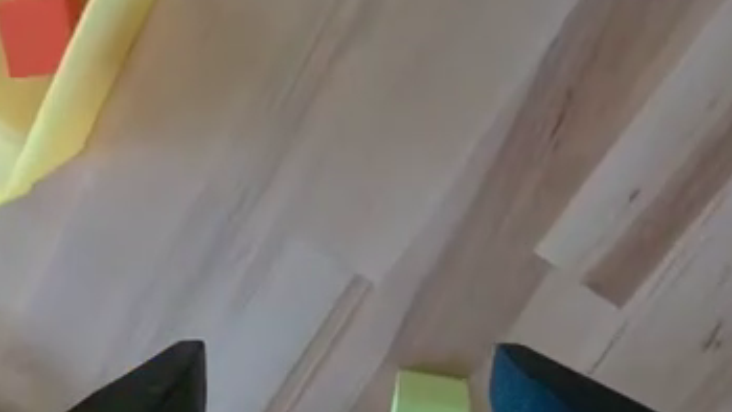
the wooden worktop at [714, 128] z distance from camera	276 millimetres
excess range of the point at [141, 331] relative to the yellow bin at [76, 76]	70 millimetres
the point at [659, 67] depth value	273 millimetres
